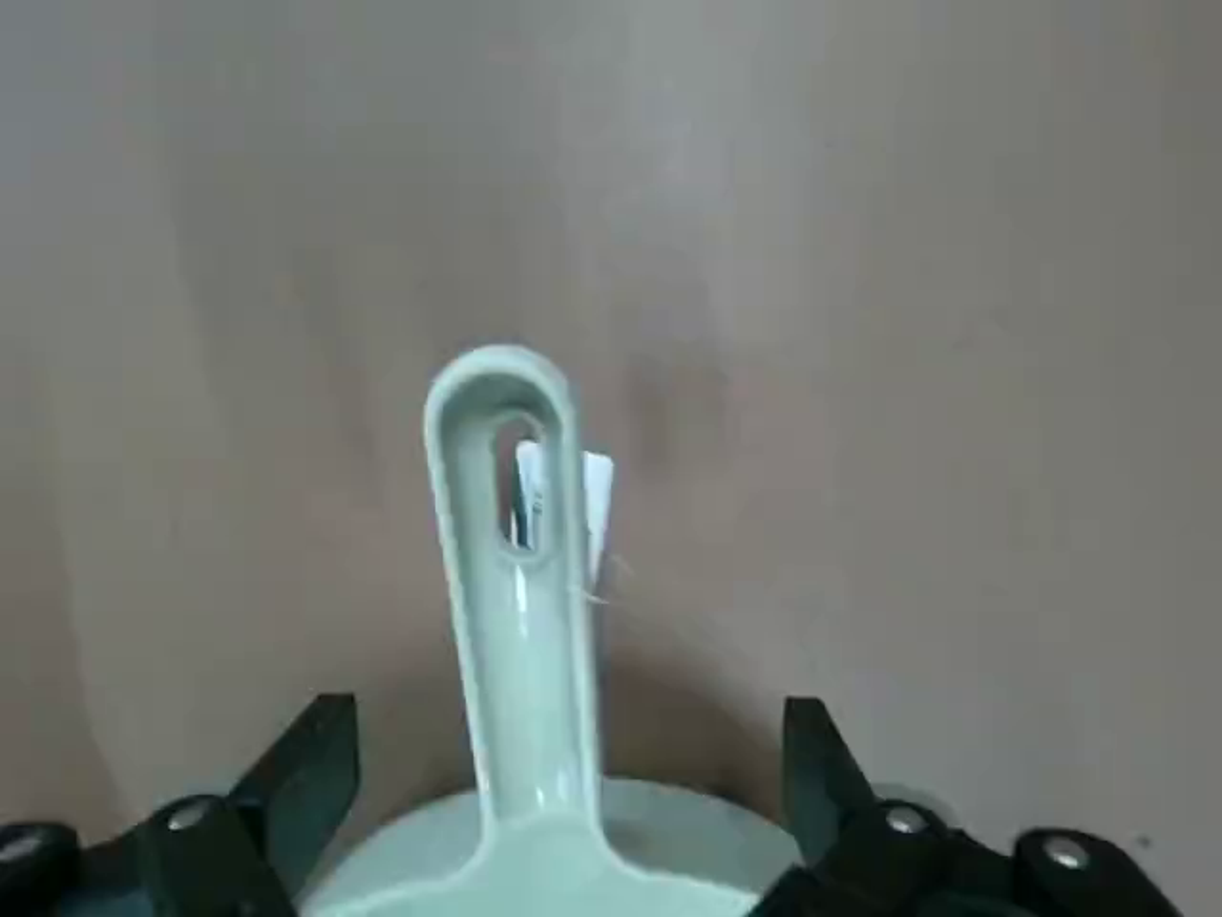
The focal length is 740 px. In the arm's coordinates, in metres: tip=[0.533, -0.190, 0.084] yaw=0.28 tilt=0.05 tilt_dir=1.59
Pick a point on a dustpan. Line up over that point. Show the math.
Dustpan: at (548, 839)
Going straight down, the gripper lands at: (579, 675)
Offset right in the picture: about -0.008 m
Offset up in the picture: about -0.043 m
Picture right, in the arm's axes = (cos(yaw), sin(yaw)) = (cos(0.28), sin(0.28)) = (0.961, 0.276)
Picture up, in the arm's axes = (-sin(yaw), cos(yaw)) = (-0.276, 0.961)
Move = offset right * picture right + offset up * picture up = -0.008 * (0.961, 0.276) + (-0.043) * (-0.276, 0.961) = (0.004, -0.044) m
Target = tip + move = (0.533, -0.190) + (0.004, -0.044) = (0.537, -0.234) m
Length of the move = sqrt(0.004^2 + (-0.044)^2) = 0.044 m
Lined up to begin with (within 0.02 m)? 0.044 >= 0.02, so no
